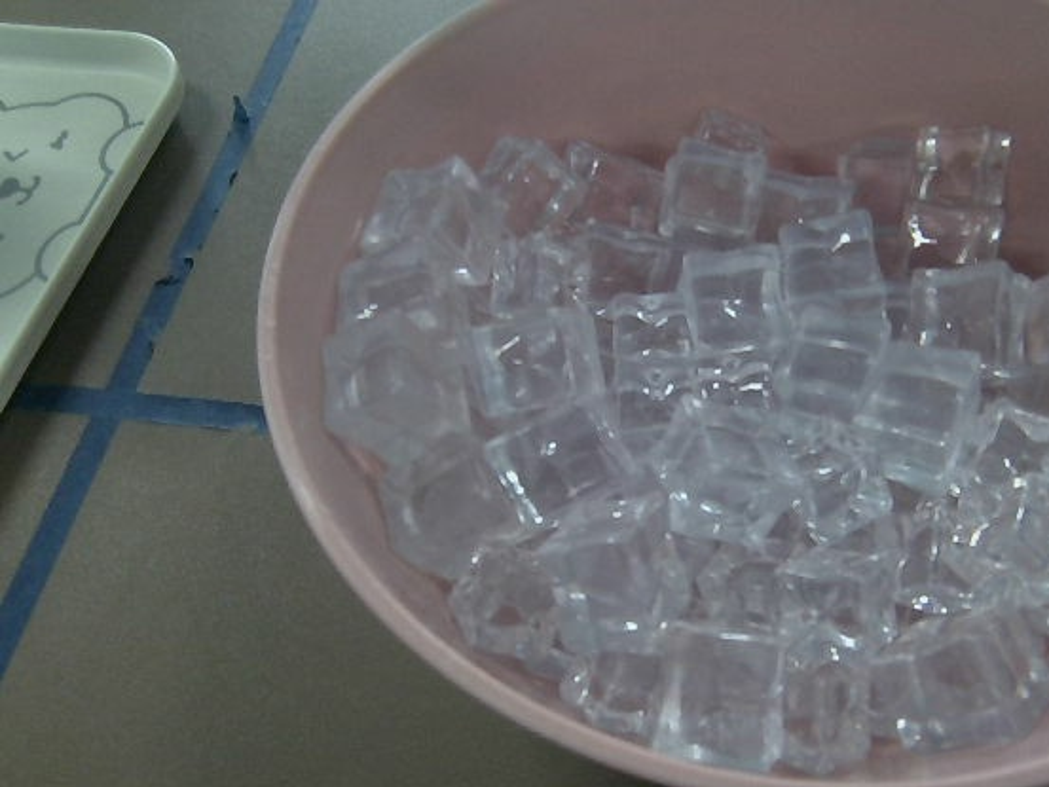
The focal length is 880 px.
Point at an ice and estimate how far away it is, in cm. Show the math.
Location: (717, 715)
Opposite edges: (662, 689), (780, 706)
Span in the image = √((780 - 662)² + (706 - 689)²) = 119 px
Physical span ≈ 2.2 cm
Distance = focal length × physical span / span in the image = 880 × 2.2 / 119 = 16.3 cm
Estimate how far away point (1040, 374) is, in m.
0.20
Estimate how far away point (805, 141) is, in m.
0.24
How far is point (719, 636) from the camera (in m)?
0.17
